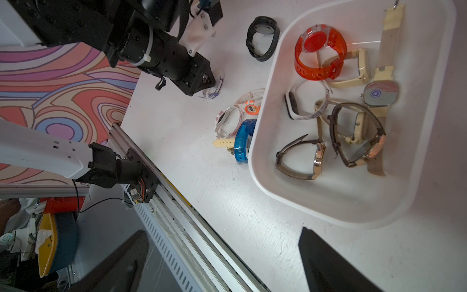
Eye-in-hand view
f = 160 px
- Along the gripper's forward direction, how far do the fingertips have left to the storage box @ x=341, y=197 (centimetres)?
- 11 centimetres
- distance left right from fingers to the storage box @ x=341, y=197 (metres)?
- 0.15 metres to the right
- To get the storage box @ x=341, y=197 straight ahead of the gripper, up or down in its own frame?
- down
